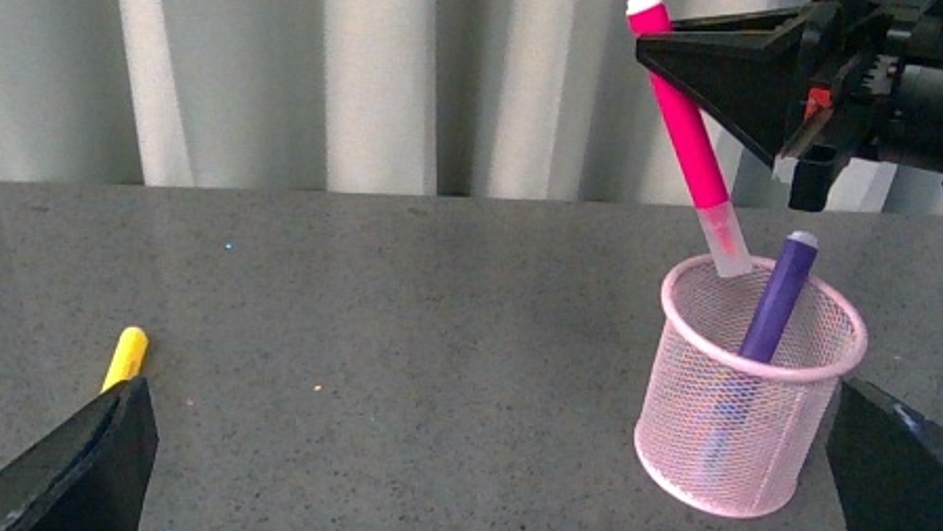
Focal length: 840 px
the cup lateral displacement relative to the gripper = Right: 5.3 inches
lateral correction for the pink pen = Right
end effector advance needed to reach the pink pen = 8.8 inches
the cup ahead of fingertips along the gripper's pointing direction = 8.0 inches
